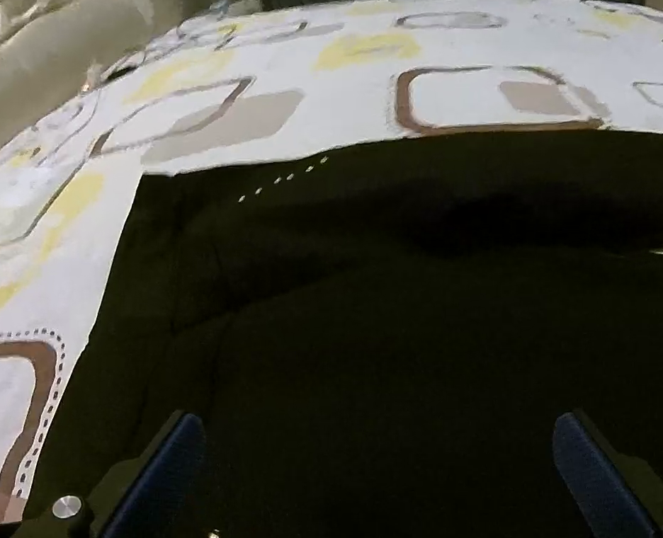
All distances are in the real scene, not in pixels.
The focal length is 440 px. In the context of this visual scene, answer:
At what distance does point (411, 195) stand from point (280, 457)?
180mm

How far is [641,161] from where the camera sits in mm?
295

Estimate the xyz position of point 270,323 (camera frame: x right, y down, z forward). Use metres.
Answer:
(-0.034, 0.029, 0.236)

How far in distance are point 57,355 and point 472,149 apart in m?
0.36

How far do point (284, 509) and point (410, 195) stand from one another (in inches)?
7.93

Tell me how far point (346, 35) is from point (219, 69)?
0.28m

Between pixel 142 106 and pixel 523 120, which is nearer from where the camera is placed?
pixel 523 120

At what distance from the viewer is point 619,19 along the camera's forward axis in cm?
91.4

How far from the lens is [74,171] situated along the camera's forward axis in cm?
55.4

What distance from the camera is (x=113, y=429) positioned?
8.12 inches

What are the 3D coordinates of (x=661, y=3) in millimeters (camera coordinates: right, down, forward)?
(2146, -1870, 1875)

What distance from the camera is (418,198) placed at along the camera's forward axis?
0.27 metres

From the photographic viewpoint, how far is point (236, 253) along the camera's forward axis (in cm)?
27.6

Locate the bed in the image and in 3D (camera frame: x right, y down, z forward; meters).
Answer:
(489,102), at (0.183, -0.201, 0.465)

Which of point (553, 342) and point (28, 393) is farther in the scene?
point (28, 393)

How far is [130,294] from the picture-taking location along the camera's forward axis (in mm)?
287

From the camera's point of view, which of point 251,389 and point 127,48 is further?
point 127,48

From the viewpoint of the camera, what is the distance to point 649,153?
0.30 m
